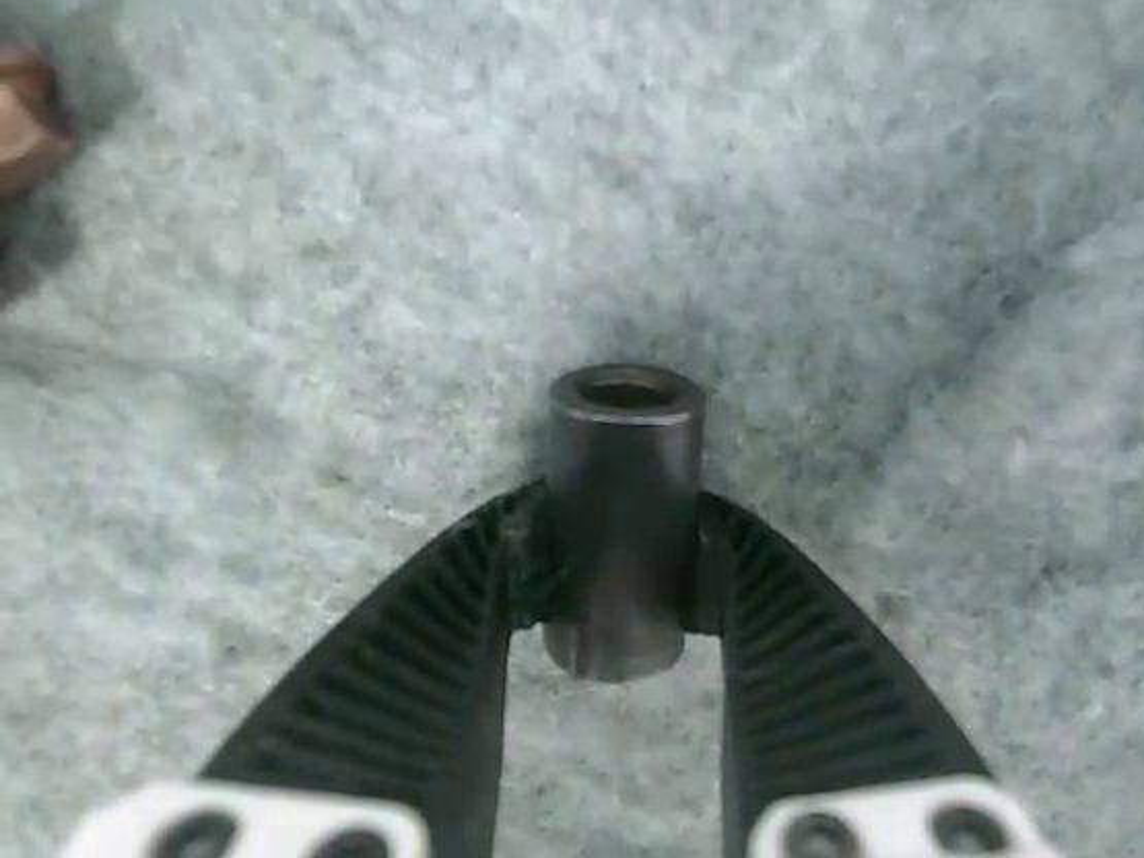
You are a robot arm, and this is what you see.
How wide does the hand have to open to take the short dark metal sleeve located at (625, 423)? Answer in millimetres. 17 millimetres
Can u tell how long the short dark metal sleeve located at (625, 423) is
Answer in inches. 1.5 inches
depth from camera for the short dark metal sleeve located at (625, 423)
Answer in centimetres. 10.0 centimetres
